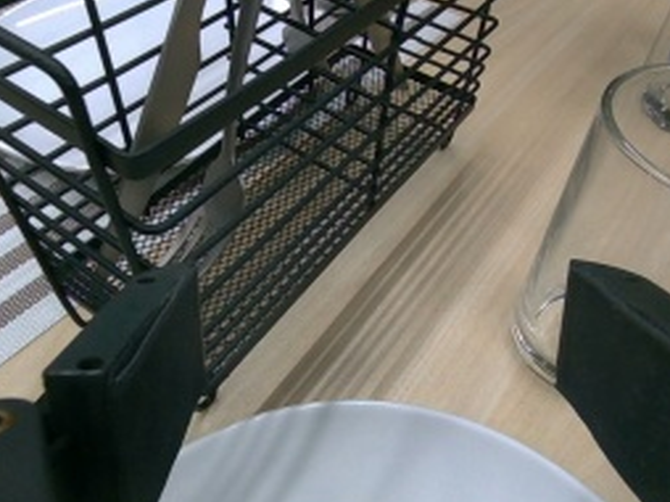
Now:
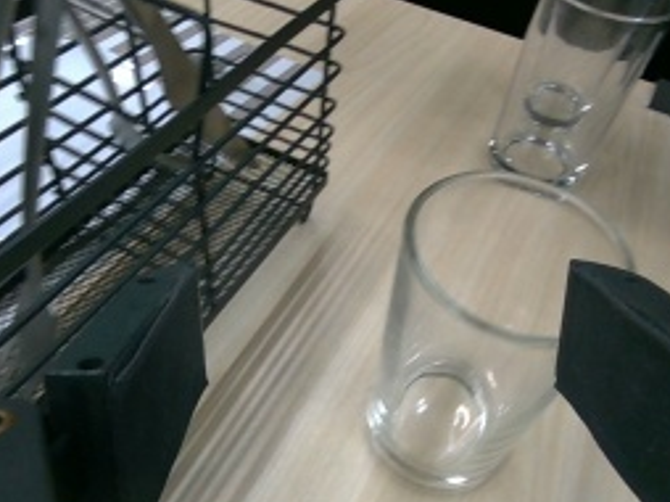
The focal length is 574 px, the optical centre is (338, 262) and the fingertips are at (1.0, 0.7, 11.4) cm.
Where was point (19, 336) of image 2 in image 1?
[211, 202]
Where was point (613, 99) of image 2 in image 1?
out of view
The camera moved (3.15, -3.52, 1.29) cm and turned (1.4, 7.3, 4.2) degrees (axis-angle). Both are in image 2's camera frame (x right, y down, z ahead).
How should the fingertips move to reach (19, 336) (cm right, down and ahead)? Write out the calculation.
Same point in image 1: (211, 202)
Lens distortion: small
With the camera's turn undone = (211, 202) rotated by (-1.4, -7.3, -4.2) degrees = (128, 227)
Disparity in x = 128 - 19 = 109 px
Pixels from centre = 128 - 338 = -210 px
Depth = (focal length * move right - pixels from centre * move ahead) / disparity = (574 * 3.15 - (-210) * 1.29) / 109 = (1808.1 - (-270.9)) / 109 = 2079 / 109 = 19.1 cm
Right of the camera = (x - centre x) * depth / focal length = (19 - 338) * 19.1 / 574 = -10.6 cm
Down from the camera = (y - centre y) * depth / focal length = (336 - 262) * 19.1 / 574 = 2.5 cm
Offset = (right, down, depth) - fingertips = (-10.6, 2.5, 19.1) - (1.0, 0.7, 11.4) = (-11.6, 1.8, 7.7) cm
Between the fingers? no
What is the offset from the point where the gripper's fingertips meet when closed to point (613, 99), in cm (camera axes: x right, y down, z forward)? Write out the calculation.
Same point in image 1: out of view, so can't triangulate
Depth by eye: about 29.0 cm
Right of the camera = (x - centre x) * depth / focal length = (613 - 338) * 29.0 / 574 = 13.9 cm
Down from the camera = (y - centre y) * depth / focal length = (99 - 262) * 29.0 / 574 = -8.2 cm
Offset = (right, down, depth) - fingertips = (13.9, -8.2, 29.0) - (1.0, 0.7, 11.4) = (12.9, -8.9, 17.6) cm
Between the fingers? no
